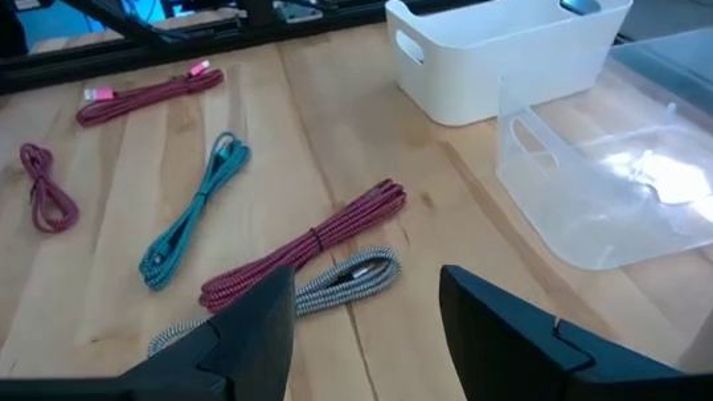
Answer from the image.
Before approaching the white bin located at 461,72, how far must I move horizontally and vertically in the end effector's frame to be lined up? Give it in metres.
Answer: 0.092 to the right, then 0.042 up
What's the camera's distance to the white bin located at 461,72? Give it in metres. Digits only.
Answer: 0.357
